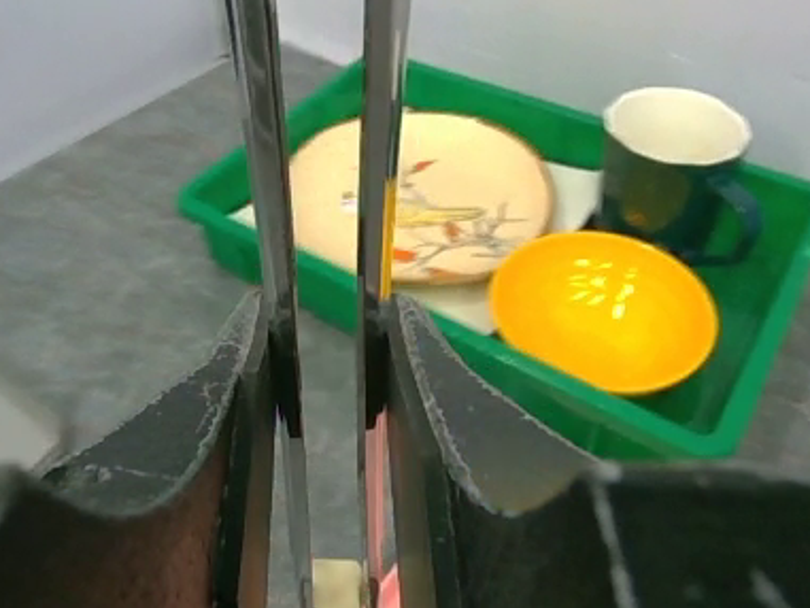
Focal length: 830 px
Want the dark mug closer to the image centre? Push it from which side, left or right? right
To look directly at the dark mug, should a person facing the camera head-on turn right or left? left
